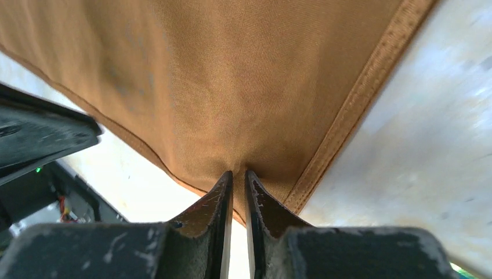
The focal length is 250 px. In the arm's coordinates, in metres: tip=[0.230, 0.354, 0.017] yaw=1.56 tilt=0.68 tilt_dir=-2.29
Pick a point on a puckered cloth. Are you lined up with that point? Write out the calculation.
Puckered cloth: at (238, 168)
Where the gripper would land if lowered straight down: (240, 174)
Gap right in the image ≈ -0.002 m
Gap up in the image ≈ 0.004 m
Image right, in the arm's axes = (cos(yaw), sin(yaw)) = (cos(1.56), sin(1.56)) = (0.011, 1.000)
Image up, in the arm's axes = (-sin(yaw), cos(yaw)) = (-1.000, 0.011)
Move = gap right × image right + gap up × image up = -0.002 × (0.011, 1.000) + 0.004 × (-1.000, 0.011) = (-0.004, -0.002) m
Goal = tip + move = (0.230, 0.354) + (-0.004, -0.002) = (0.226, 0.352) m
Distance to move = √((-0.004)² + (-0.002)²) = 0.004 m
Lined up (within 0.02 m)? 0.004 < 0.02, so yes
